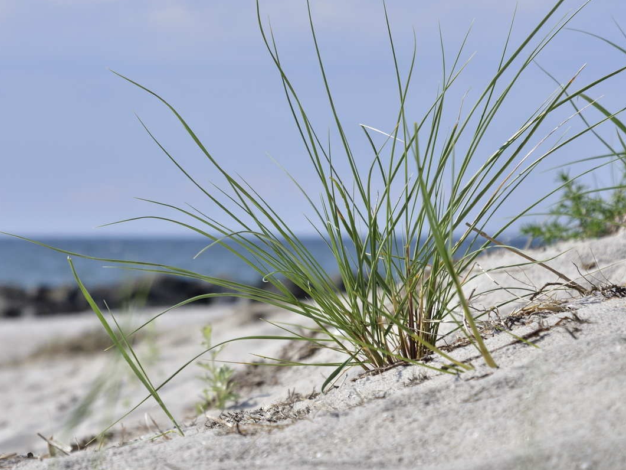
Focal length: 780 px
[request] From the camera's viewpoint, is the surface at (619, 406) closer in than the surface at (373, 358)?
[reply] yes
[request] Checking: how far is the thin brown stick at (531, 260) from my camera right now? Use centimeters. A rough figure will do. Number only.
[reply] 80
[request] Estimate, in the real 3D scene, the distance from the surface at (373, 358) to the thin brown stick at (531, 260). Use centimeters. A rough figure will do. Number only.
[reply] 19
